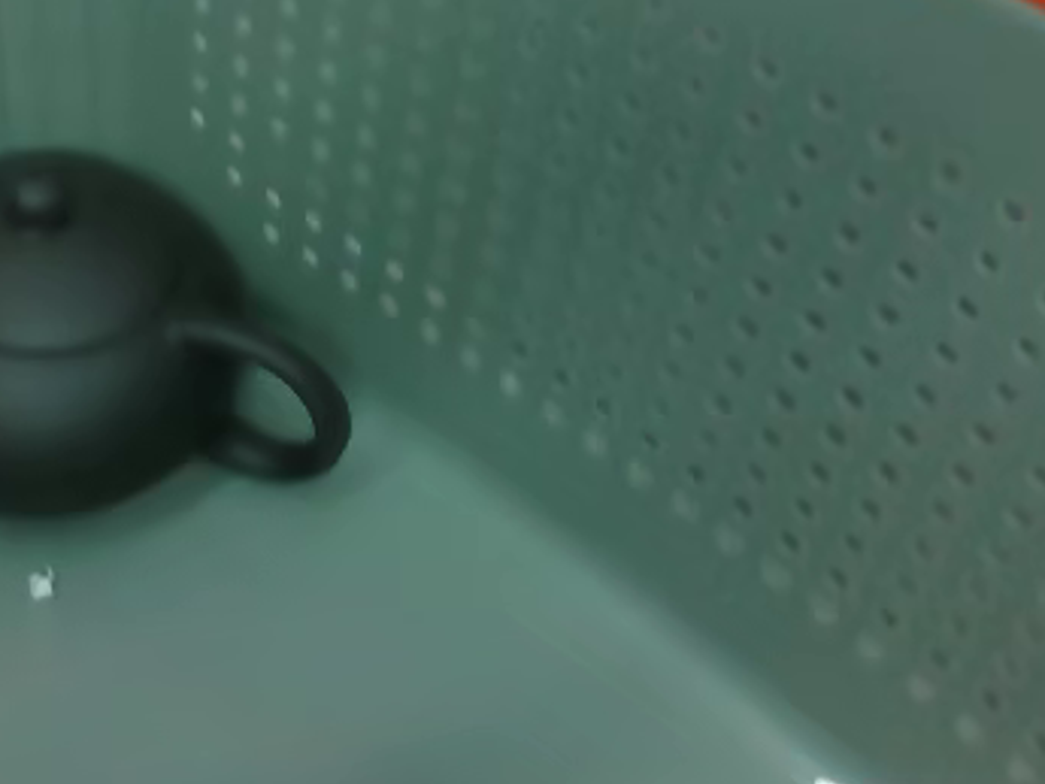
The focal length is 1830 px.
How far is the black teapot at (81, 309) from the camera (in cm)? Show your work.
Actual size ≈ 6.8 cm
Opposite edges: (70, 156), (97, 503)
Size in pixels = sqrt((97 - 70)^2 + (503 - 156)^2) = 348 px
Distance = focal length * actual size / size in pixels = 1830 * 6.8 / 348 = 35.8 cm
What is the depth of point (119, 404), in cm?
35.1
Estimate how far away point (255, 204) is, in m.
0.383
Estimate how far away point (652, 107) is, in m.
0.293
